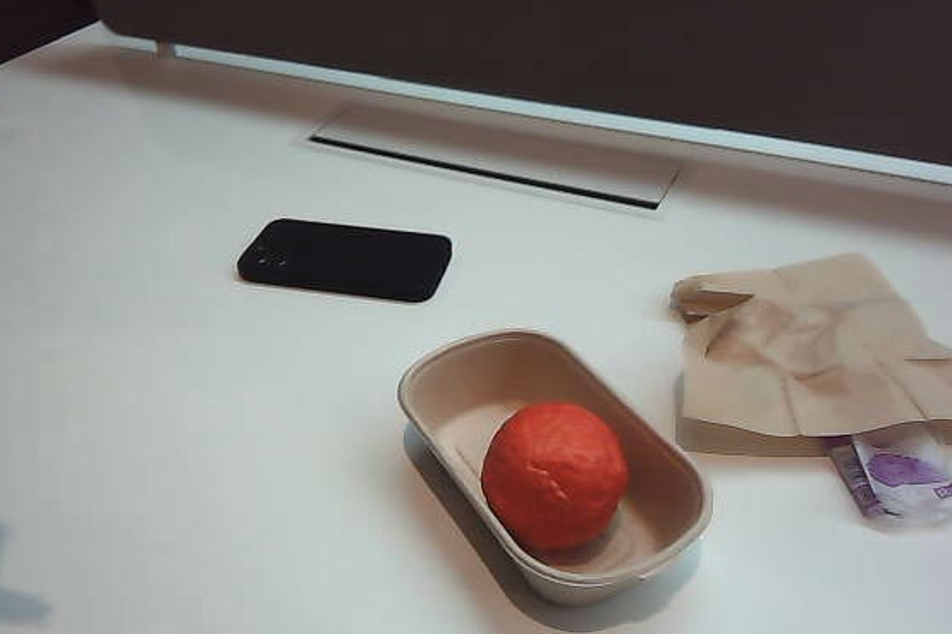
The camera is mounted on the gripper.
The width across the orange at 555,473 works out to 2.9 inches.
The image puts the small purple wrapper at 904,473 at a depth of 17.3 inches.
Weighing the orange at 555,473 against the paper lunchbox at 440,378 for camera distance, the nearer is the orange.
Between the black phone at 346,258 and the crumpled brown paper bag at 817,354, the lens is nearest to the crumpled brown paper bag.
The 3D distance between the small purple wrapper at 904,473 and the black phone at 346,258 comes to 16.2 inches.
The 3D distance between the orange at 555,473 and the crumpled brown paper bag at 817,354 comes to 8.8 inches.
